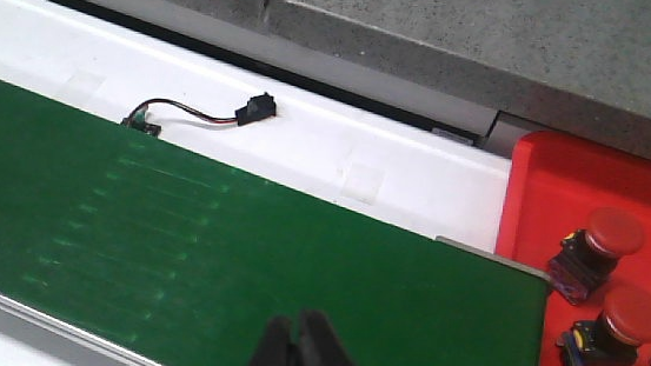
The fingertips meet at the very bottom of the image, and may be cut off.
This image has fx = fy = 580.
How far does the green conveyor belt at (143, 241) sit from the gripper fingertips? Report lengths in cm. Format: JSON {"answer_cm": 27.0}
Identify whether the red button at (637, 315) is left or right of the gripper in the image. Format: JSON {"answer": "right"}
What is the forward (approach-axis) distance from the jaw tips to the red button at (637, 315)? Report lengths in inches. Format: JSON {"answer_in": 8.3}
